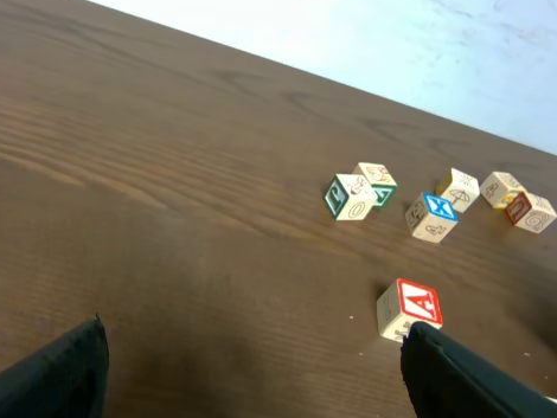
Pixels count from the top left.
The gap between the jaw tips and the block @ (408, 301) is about 18.8 cm.
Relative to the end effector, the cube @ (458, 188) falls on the right.
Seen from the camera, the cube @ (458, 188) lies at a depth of 38.6 cm.
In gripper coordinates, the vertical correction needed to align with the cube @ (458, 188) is 8.3 cm down.
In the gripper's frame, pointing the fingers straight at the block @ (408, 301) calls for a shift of 10.0 cm right and 9.5 cm down.
